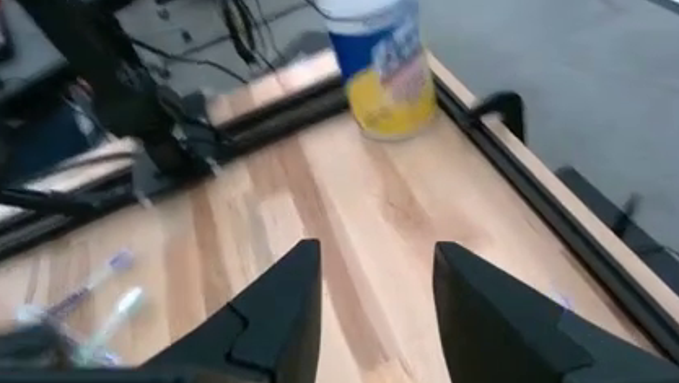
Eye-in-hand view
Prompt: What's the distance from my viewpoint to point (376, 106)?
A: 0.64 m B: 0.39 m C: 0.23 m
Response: A

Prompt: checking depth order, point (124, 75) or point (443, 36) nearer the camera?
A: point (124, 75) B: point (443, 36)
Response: A

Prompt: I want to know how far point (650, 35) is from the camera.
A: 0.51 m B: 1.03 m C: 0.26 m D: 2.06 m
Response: D

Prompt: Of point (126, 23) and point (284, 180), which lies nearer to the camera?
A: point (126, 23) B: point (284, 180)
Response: B

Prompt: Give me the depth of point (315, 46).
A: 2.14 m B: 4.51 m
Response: A

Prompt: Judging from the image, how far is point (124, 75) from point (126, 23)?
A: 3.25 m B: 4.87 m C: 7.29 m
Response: A

